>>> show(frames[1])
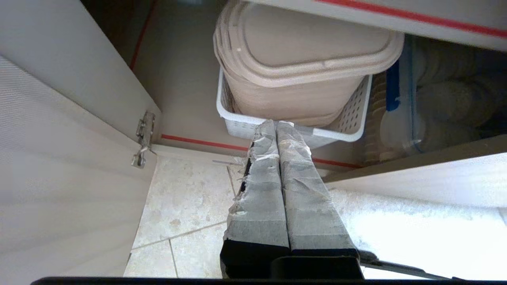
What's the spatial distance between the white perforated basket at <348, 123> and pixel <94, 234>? 473 mm
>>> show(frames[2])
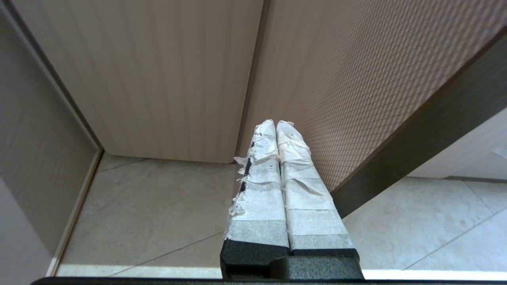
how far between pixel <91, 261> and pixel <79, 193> 205 mm
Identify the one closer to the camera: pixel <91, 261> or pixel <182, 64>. pixel <182, 64>
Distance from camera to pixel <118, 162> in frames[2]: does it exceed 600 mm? yes
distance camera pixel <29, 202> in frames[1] 245 mm
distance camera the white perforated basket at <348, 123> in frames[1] 494 mm
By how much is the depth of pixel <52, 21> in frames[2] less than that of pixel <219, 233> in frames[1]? 215 mm
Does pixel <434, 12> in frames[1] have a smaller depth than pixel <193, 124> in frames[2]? yes
